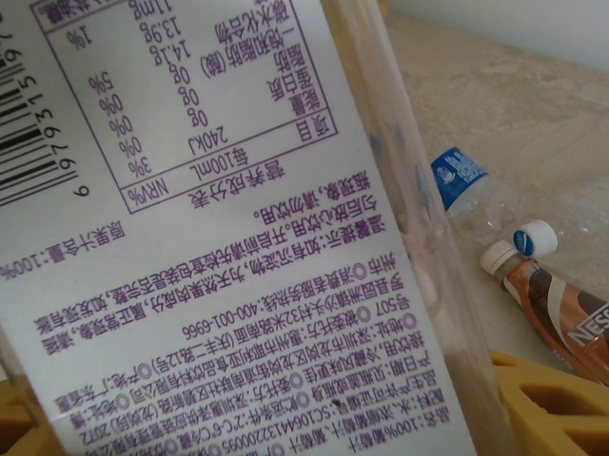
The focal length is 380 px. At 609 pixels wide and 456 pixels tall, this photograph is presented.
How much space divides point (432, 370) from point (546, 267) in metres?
0.369

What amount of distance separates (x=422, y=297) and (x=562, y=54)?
0.614 metres

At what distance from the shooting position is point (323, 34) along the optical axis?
5.1 cm

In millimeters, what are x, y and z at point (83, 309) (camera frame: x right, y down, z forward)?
(-31, 12, 52)

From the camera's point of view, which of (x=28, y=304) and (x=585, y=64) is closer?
(x=28, y=304)

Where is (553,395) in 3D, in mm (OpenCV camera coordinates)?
(43, 29, 64)

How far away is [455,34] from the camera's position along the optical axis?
1.746 feet

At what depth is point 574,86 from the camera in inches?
18.50

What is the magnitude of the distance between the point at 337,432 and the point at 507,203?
12.96 inches

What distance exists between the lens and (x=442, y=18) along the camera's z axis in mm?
550

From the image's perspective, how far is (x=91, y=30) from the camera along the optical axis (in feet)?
0.158

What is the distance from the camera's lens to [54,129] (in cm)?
4.9

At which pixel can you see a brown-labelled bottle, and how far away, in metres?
(557,309), 0.289 metres

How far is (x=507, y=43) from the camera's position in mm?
529

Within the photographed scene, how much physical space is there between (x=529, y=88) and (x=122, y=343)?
558 millimetres

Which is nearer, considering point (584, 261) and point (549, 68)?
point (584, 261)

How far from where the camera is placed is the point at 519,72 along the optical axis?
0.488m

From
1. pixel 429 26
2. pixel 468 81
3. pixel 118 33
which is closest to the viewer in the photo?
pixel 118 33

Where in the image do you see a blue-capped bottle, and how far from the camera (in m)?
(457, 176), 0.341 m
